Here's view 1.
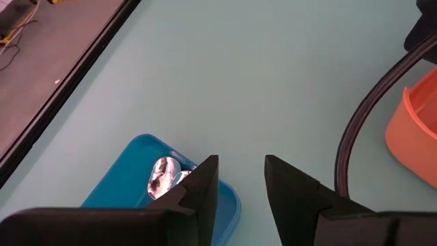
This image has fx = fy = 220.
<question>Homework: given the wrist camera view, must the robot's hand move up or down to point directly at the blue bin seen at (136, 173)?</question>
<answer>Down.</answer>
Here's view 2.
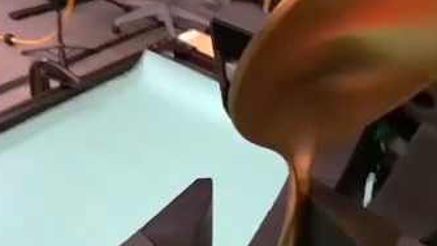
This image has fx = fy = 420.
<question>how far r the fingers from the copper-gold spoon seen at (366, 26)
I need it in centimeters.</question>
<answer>4.9 centimeters.</answer>
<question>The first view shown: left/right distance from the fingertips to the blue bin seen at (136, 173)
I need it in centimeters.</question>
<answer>10.6 centimeters left.</answer>
